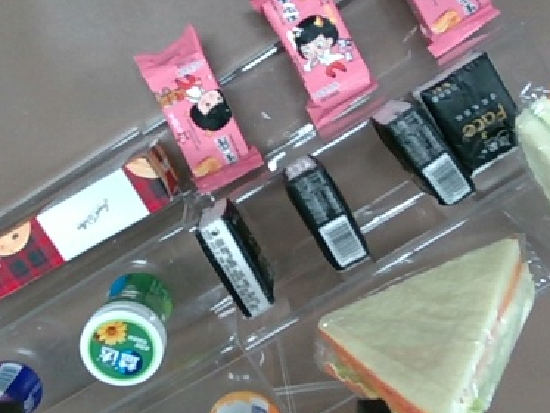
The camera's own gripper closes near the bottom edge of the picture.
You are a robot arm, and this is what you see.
**Question:** I need the distance between the fingertips and the sandwich at x=423, y=345. (in cm)
**Answer:** 20.5

